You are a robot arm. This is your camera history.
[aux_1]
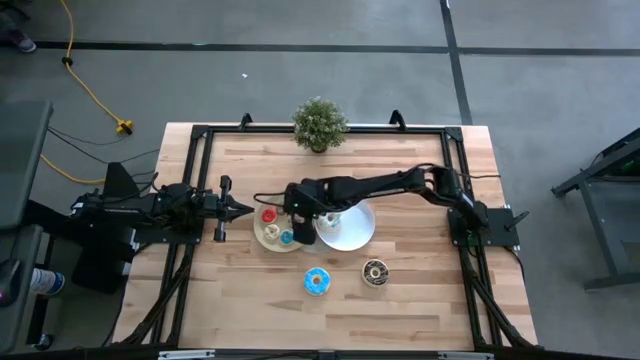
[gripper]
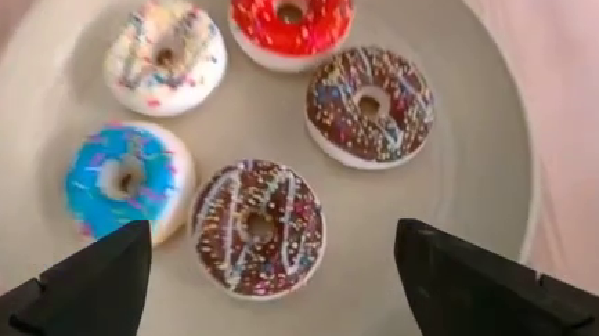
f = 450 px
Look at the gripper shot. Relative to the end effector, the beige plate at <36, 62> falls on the left.
